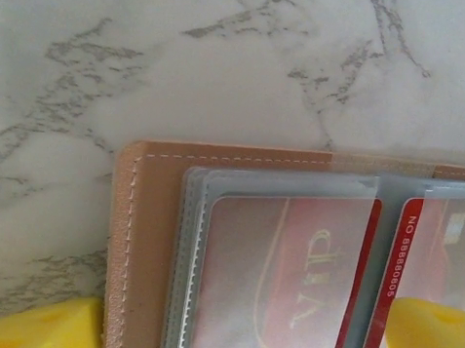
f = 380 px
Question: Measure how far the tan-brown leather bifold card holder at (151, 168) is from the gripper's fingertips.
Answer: 44 mm

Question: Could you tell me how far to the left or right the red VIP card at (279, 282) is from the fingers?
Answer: Right by 8 mm

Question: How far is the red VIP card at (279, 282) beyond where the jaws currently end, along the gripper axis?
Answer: 5 mm

